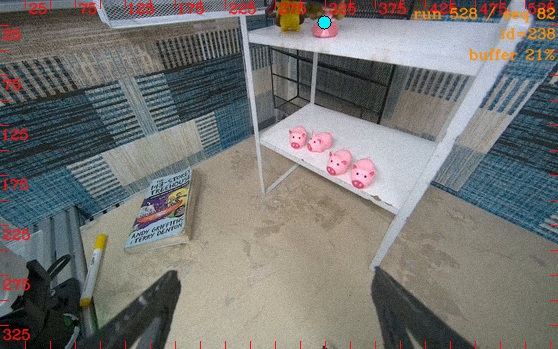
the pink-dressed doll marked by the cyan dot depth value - 233 mm
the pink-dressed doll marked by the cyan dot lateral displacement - Right by 61 mm
